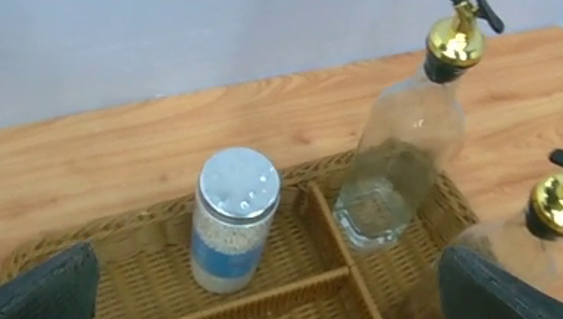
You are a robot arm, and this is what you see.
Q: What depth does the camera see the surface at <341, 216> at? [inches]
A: roughly 22.7 inches
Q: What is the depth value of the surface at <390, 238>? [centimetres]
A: roughly 58.1 centimetres
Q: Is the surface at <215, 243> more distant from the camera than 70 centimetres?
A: no
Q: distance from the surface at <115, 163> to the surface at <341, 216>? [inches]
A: roughly 8.9 inches
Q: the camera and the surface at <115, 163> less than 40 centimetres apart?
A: no
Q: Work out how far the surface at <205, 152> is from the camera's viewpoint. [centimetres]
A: roughly 64.2 centimetres
